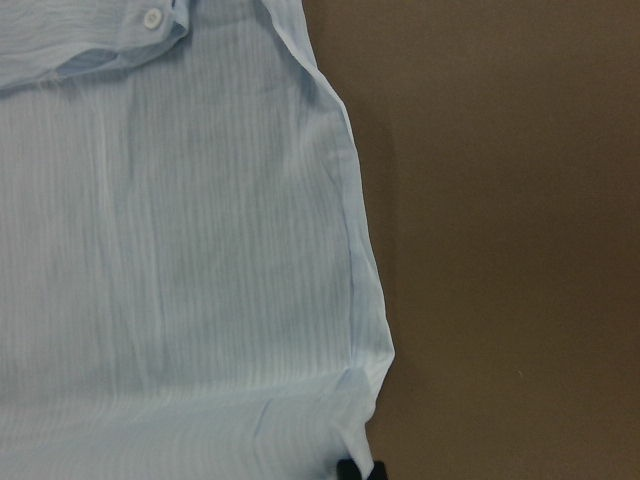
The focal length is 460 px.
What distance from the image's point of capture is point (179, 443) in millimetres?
242

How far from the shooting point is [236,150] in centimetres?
27.2

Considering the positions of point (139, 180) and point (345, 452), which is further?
point (139, 180)

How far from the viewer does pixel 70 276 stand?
11.42 inches

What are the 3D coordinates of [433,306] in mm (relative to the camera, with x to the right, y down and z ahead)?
(62, 37, 255)

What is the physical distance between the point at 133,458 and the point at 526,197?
9.90 inches

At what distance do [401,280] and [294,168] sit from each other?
8.7 centimetres

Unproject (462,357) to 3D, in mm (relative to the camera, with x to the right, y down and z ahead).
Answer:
(77, 65, 252)

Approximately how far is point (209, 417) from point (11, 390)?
13.7cm

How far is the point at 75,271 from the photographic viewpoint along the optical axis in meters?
0.290

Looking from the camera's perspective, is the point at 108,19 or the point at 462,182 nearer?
the point at 462,182

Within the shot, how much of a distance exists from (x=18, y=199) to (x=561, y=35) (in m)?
0.336

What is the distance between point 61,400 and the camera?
0.945 ft

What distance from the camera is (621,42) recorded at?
0.240 meters

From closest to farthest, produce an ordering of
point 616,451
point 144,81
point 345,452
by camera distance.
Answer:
point 345,452 → point 616,451 → point 144,81

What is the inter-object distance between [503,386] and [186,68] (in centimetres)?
25.6

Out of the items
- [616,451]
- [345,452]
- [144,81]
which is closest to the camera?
[345,452]

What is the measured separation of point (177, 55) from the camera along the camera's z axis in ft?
0.912

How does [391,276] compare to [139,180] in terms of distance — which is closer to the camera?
[391,276]

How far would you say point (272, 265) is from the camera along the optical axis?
0.883ft

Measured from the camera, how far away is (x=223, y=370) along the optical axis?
0.274 m

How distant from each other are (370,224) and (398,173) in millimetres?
32

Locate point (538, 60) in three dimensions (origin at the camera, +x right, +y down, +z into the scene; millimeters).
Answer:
(116, -95, 246)
